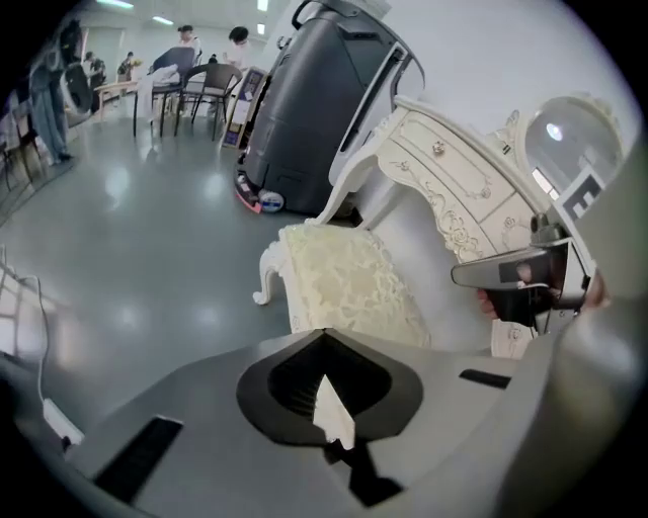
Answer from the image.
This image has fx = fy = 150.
Where along the depth axis is the spot at (272, 171), counting from the camera (centimetres)?
63.6 centimetres
How much distance lies between the spot at (281, 228) and the spot at (423, 244), point to point (centimetres)?
74.8 centimetres
The spot at (286, 150) vs the spot at (399, 143): is the first one nearer the camera?
nope
How far is the spot at (272, 171) away from the spot at (440, 297) (centimetres)?
99.9 centimetres
Depth to the spot at (440, 311), please. [centimetres]
62.3 centimetres
How long would a straight line from the spot at (286, 150) to the spot at (440, 311) be (centimetres)?
103.9 centimetres
